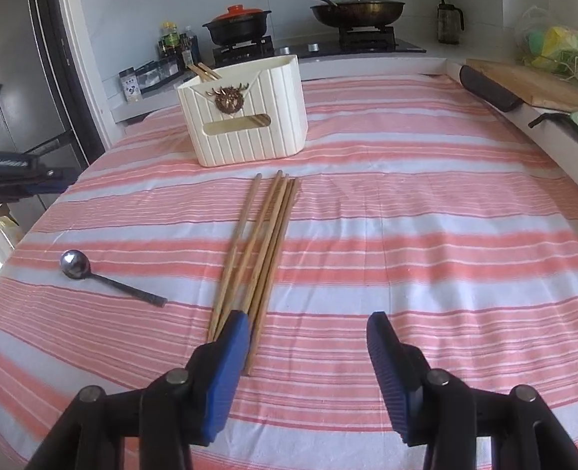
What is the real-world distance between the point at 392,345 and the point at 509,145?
0.430 metres

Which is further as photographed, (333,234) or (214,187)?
(214,187)

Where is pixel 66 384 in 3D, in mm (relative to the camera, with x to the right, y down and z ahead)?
(-194, 127, 189)

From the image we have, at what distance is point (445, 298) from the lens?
201mm

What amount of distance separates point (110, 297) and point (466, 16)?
1336 millimetres

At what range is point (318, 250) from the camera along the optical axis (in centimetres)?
26.7

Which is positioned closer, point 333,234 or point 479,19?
point 333,234

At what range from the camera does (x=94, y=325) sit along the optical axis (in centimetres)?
24.0

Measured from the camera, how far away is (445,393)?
65 millimetres

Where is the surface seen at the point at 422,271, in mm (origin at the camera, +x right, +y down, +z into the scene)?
(105, 29, 224)

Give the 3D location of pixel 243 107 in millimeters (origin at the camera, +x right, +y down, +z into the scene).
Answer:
(-60, -165, 372)

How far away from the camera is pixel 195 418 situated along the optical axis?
67mm

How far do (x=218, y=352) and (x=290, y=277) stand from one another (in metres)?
0.159

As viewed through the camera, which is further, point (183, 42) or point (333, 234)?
point (183, 42)

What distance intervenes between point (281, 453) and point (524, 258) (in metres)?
0.242

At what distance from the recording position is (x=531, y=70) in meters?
0.462

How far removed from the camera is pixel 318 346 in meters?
0.196

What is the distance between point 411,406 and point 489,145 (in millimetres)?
425

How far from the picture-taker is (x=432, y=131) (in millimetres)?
409

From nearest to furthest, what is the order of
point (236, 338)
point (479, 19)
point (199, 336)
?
point (236, 338), point (199, 336), point (479, 19)

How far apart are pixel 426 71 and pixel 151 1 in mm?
1181

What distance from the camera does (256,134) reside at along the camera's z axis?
0.397 m

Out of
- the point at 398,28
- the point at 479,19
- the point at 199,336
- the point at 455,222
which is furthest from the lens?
the point at 398,28
